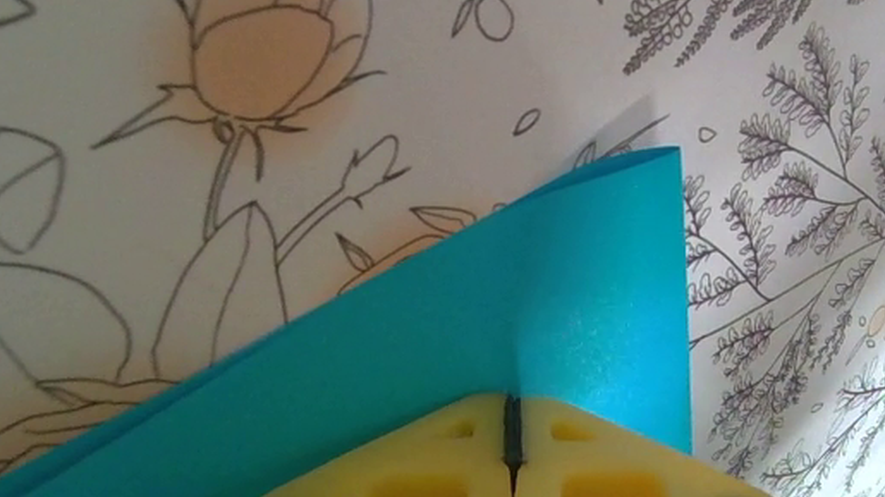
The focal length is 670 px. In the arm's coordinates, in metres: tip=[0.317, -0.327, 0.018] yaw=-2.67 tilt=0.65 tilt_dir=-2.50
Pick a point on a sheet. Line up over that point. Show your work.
Sheet: pixel (459, 324)
Going straight down, the gripper lands at: (502, 422)
Gap right in the image ≈ -0.008 m
Gap up in the image ≈ 0.020 m
Image right, in the arm's axes = (cos(yaw), sin(yaw)) = (cos(-2.67), sin(-2.67)) = (-0.891, -0.454)
Image up, in the arm's axes = (-sin(yaw), cos(yaw)) = (0.454, -0.891)
Move = gap right × image right + gap up × image up = -0.008 × (-0.891, -0.454) + 0.020 × (0.454, -0.891) = (0.016, -0.014) m
New position = tip + move = (0.317, -0.327) + (0.016, -0.014) = (0.333, -0.341) m
Distance to move = √(0.016² + (-0.014)²) = 0.021 m
Lined up already (within 0.02 m)? 0.021 ≥ 0.02, so no
